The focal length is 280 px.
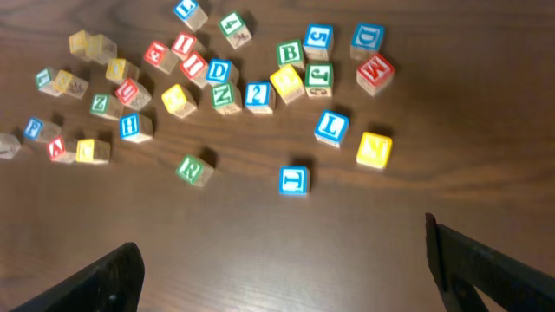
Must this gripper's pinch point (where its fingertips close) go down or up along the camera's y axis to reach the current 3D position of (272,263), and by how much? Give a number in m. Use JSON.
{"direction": "down", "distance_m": 0.094}

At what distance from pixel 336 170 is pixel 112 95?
0.362m

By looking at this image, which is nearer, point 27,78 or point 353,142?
point 353,142

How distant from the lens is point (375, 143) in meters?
0.297

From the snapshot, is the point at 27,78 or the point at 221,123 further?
the point at 27,78

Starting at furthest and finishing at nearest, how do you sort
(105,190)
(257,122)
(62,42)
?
(62,42) > (105,190) > (257,122)

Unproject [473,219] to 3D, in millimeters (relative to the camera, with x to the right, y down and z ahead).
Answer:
(206, 67, 288)

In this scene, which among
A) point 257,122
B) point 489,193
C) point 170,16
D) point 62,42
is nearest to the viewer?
point 489,193

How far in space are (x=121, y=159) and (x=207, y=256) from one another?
19.4 cm

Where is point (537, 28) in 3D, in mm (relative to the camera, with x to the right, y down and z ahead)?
(286, -138, 305)

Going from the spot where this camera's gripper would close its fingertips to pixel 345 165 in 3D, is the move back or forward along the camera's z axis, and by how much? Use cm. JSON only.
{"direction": "forward", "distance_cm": 23.5}

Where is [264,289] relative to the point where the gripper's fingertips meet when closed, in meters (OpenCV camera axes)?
(-0.012, 0.123, 0.234)

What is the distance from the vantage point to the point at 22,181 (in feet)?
1.492

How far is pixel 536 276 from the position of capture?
0.062 metres

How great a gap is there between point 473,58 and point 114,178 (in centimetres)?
49.1

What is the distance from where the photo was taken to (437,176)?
0.304 metres

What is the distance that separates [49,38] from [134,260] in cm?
59.3

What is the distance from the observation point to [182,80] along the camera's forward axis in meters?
0.409

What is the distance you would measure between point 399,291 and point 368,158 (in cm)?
14.4

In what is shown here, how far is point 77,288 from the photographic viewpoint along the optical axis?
0.218 feet

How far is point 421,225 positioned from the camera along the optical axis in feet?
0.982

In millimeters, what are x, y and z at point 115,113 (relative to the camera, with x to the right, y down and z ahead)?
(-236, -61, 416)

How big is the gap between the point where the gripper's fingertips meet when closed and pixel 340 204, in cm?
24.3

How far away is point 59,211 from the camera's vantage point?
0.426m

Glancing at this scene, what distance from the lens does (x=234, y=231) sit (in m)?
0.350

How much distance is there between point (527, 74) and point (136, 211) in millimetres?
501

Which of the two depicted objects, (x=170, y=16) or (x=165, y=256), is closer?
(x=165, y=256)
